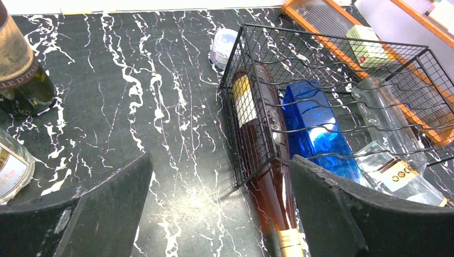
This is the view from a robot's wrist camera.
- To spot the dark bottle located at (27, 89) near the beginning of an edge-to-edge sweep of the photo, should the sweep begin at the right or left edge?
= left
- From the camera's perspective, is 'to the right of the blue bottle located at (312, 142)' a wrong description of where the dark bottle located at (27, 89) is?
= yes
